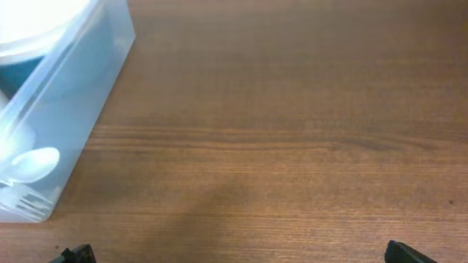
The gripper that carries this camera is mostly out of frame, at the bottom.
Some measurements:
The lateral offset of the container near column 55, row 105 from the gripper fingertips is 156 millimeters left.
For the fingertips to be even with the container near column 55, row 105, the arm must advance 170 millimeters.
